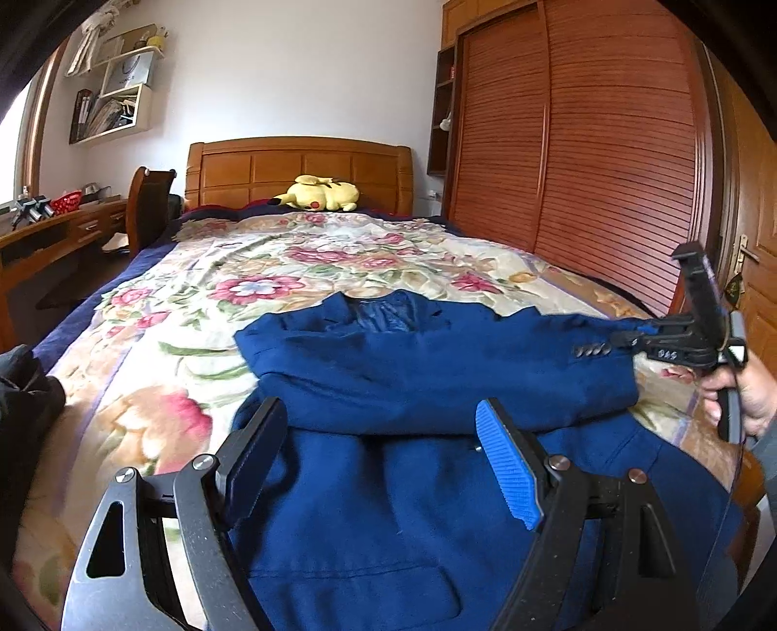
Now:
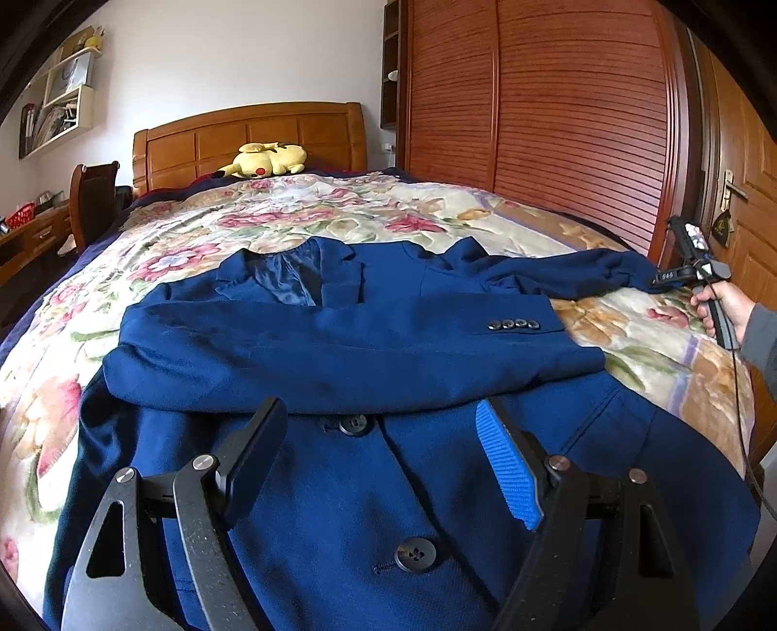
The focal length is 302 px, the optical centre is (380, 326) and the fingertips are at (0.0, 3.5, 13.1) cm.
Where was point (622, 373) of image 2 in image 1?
[640, 416]
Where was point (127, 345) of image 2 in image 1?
[281, 375]
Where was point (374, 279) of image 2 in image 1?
[463, 336]
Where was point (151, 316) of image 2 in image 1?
[296, 349]
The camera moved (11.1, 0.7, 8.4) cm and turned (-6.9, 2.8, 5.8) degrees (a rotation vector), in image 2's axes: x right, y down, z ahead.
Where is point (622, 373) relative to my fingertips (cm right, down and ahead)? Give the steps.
Same point in image 1: (640, 416)
Lens distortion: too large to triangulate
Depth ≈ 22.6 cm
Right of the camera ≈ 24.2 cm
Down from the camera ≈ 4.7 cm
From the fingertips = (right, down, depth) - fingertips = (24.2, 4.7, 22.6) - (0.0, 3.5, 13.1) = (24.2, 1.2, 9.5) cm
Between the fingers? no
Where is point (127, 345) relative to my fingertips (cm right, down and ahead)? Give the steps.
Same point in image 1: (281, 375)
Lens distortion: too large to triangulate
Depth ≈ 18.7 cm
Right of the camera ≈ -21.4 cm
Down from the camera ≈ 1.6 cm
From the fingertips = (right, down, depth) - fingertips = (-21.4, 1.6, 18.7) - (0.0, 3.5, 13.1) = (-21.4, -1.9, 5.6) cm
Between the fingers? no
